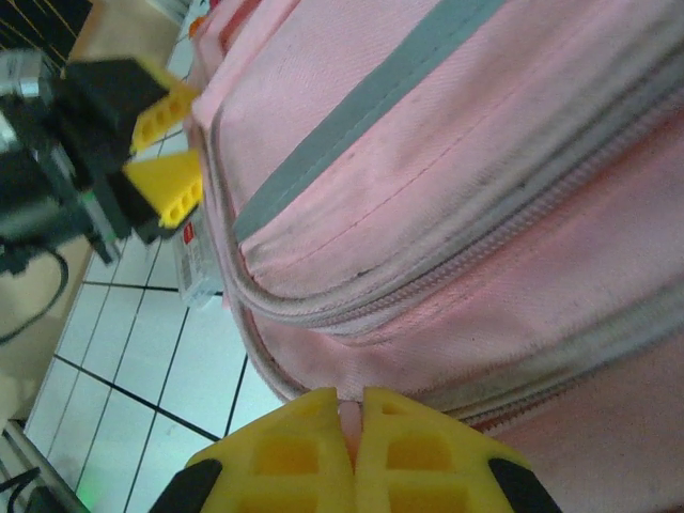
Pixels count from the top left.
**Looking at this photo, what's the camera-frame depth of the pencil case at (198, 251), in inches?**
The camera is 13.8 in from the pencil case at (198, 251).

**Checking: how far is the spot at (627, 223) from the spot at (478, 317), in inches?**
About 1.6 in, straight-line.

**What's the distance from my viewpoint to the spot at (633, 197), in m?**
Somewhere near 0.096 m.

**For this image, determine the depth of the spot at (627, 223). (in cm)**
Roughly 9.5 cm from the viewpoint.

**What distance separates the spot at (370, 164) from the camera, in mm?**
It's about 137 mm away.

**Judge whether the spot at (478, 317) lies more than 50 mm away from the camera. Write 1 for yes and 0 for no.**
1

